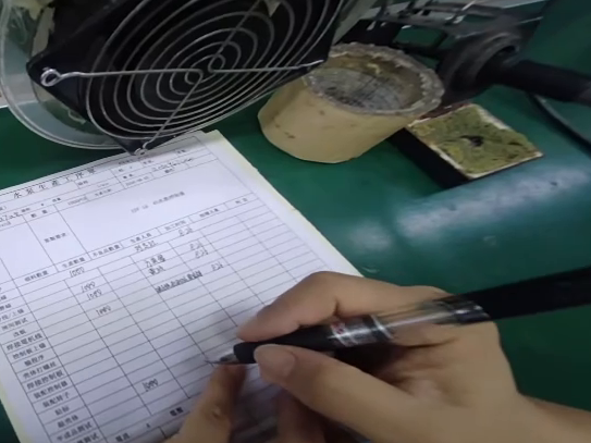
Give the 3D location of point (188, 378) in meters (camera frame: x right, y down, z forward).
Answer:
(-0.046, 0.107, 0.175)

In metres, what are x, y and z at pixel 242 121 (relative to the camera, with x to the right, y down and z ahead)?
(-0.035, -0.098, 0.283)

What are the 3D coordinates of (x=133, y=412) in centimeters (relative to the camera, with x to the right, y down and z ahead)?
(-6.7, 12.4, 15.2)

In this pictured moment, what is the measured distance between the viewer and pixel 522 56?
30.5 centimetres

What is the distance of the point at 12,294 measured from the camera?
144 millimetres

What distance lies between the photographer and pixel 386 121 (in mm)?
258

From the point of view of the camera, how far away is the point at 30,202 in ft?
0.565

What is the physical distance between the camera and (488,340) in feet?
0.555

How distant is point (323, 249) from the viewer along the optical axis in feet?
0.833

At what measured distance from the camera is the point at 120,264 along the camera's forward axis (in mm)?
185

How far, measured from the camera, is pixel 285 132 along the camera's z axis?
272 millimetres

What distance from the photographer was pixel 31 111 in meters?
0.143

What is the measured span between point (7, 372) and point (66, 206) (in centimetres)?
12.9
